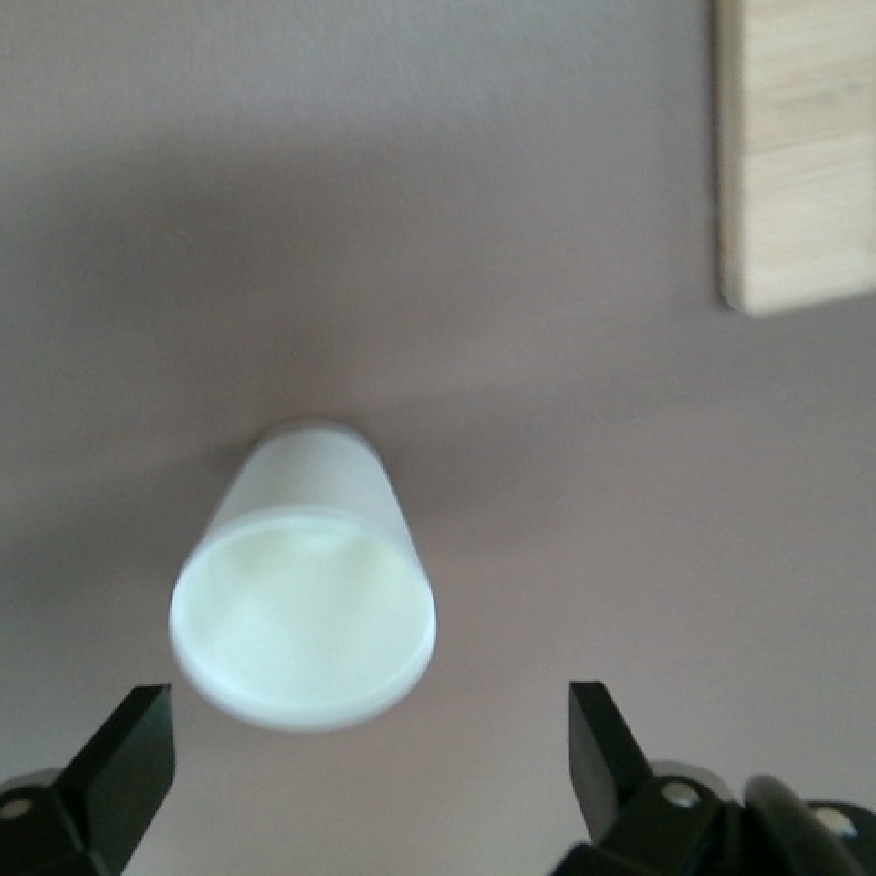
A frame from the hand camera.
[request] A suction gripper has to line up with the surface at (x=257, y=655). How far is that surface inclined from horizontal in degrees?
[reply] 76°
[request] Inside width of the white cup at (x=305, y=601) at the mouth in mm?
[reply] 73mm
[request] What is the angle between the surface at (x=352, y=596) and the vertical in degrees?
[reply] 15°
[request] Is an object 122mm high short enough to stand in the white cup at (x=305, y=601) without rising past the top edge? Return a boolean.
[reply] false
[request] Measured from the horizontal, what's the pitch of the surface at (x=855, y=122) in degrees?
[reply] 3°
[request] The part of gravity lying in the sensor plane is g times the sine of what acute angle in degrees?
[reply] 26°
